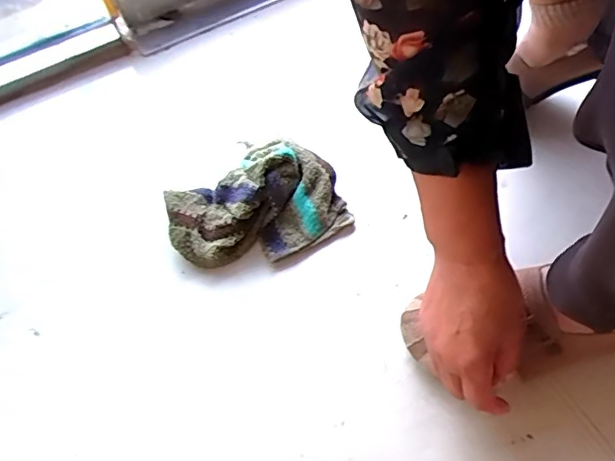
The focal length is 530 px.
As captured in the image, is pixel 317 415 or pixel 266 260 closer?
pixel 317 415

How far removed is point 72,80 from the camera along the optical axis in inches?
28.43

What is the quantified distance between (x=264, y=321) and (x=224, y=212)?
0.12 m

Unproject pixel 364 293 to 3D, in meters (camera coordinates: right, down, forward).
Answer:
(0.058, 0.064, 0.537)

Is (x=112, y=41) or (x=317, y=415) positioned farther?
(x=112, y=41)

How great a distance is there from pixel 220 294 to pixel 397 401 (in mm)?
202

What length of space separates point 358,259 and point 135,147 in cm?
52.1

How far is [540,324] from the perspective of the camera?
1.432ft

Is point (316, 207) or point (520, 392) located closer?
point (520, 392)

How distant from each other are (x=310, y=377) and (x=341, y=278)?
106 millimetres

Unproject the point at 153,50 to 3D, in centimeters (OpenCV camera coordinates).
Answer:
(-21.3, -24.9, 74.2)

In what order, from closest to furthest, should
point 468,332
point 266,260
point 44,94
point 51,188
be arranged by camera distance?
point 468,332 < point 266,260 < point 44,94 < point 51,188

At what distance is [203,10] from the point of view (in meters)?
0.75

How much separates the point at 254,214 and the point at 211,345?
13.7cm

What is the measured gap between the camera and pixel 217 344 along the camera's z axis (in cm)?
52.4

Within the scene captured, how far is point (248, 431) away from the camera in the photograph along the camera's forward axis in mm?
477

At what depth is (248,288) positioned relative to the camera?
54.3 centimetres

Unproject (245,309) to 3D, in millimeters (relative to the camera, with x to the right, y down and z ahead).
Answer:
(-63, 80, 536)

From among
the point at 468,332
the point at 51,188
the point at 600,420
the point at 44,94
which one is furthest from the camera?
the point at 51,188

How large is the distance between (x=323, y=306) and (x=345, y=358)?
5.8cm

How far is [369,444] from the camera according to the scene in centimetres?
46.0

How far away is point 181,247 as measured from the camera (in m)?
0.55

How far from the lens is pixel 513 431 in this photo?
0.46 m
